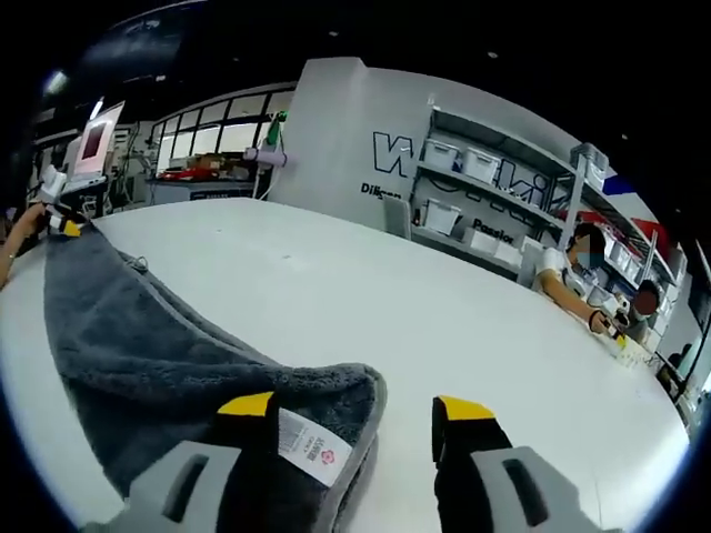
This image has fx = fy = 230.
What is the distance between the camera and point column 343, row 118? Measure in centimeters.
about 216.5 centimeters

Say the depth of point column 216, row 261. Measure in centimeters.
about 32.3 centimeters

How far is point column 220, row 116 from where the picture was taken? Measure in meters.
about 3.109 meters

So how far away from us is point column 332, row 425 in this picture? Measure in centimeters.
about 12.0 centimeters

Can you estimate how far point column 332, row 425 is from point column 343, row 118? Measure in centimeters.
about 285.2 centimeters

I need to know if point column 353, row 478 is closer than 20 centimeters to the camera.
yes

